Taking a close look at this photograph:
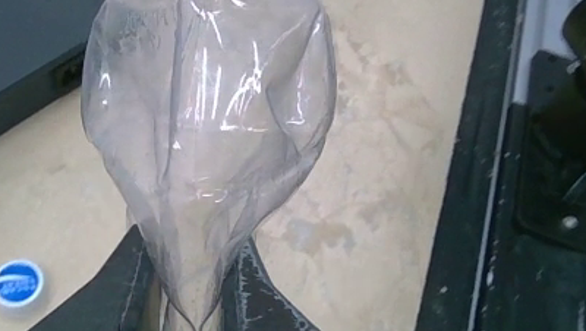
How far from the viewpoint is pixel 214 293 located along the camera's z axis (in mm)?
114

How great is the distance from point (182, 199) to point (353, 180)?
0.363 metres

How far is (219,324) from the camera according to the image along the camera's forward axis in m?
0.115

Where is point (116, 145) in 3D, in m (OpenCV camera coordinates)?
(-0.034, -0.004, 0.118)

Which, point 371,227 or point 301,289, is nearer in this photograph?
point 301,289

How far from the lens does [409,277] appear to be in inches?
17.02

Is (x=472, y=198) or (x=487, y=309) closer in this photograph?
(x=487, y=309)

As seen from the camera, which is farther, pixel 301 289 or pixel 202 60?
pixel 301 289

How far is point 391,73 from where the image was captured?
1.773 ft

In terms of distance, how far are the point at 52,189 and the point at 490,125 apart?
34.7 cm

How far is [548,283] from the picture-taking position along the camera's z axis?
449mm

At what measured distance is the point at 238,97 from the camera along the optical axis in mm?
111

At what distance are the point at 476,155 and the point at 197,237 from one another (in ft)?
1.407

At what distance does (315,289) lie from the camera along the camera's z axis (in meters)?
0.411

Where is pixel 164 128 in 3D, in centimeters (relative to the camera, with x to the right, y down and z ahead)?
(-2.3, -0.7, 11.1)

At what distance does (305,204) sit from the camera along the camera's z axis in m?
0.446

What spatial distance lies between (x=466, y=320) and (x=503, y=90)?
22.4 centimetres
